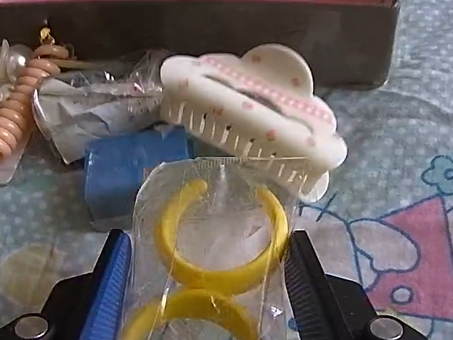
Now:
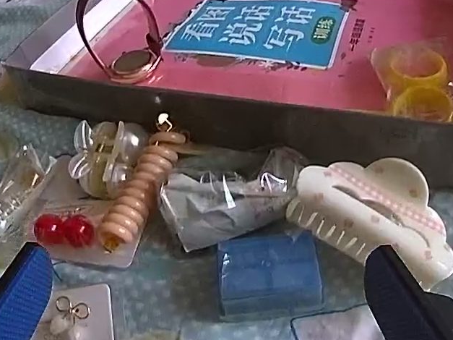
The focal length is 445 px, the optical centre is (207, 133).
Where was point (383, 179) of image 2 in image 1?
[261, 68]
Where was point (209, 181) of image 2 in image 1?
[81, 85]
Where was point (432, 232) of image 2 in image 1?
[318, 121]
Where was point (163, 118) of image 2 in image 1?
[45, 32]
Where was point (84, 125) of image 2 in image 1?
out of view
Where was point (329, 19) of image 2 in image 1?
out of view
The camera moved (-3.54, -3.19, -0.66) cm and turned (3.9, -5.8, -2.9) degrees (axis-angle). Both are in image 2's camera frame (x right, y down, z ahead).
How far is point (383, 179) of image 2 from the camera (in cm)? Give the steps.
Same point in image 1: (261, 68)
Lens distortion: too large to triangulate
Depth by eye ≈ 17.8 cm
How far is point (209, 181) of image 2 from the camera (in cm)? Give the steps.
Same point in image 1: (81, 85)
Lens distortion: small
Corrected for the turn = (81, 85) rotated by (-3.9, 5.8, 2.9) degrees = (131, 111)
Disparity in x = 131 - 209 = -78 px
Pixels from centre = 131 - 207 = -76 px
Depth = (focal length * move right - pixels from centre * move ahead) / disparity = (445 * (-3.54) - (-76) * (-0.66)) / (-78) = (-1575.3 - 50.16) / (-78) = -1625.46 / (-78) = 20.8 cm
